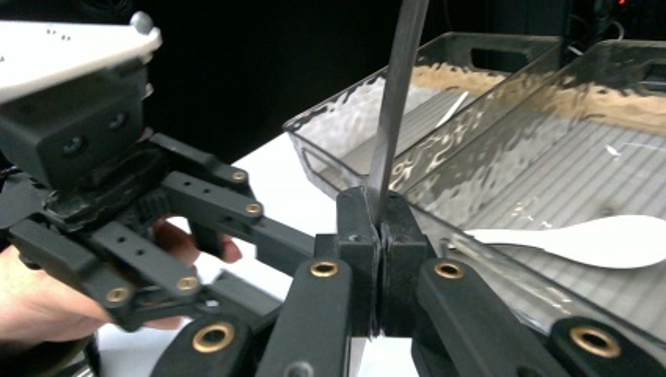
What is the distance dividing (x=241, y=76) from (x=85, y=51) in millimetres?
753

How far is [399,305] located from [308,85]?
3.146 ft

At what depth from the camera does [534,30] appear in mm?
1174

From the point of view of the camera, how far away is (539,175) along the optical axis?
1.015 feet

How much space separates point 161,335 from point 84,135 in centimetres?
23.5

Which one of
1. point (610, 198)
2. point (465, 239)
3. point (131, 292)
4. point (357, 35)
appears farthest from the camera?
point (357, 35)

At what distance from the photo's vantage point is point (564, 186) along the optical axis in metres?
0.29

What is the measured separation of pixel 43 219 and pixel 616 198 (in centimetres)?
36.3

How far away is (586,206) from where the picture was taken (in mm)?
268

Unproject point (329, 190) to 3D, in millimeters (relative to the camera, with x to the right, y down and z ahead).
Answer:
(-4, 3, 363)

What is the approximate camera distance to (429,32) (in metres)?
1.37

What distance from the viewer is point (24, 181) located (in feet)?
0.48

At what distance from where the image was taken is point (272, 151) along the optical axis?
507 mm

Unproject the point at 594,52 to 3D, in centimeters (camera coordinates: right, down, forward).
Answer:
(23.9, -12.4, 30.9)

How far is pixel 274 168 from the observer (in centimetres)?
46.7

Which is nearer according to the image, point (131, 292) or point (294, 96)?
point (131, 292)

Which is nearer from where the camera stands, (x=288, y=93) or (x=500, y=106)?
(x=500, y=106)

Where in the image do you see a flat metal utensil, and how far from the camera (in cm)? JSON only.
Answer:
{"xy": [398, 101], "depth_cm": 8.0}
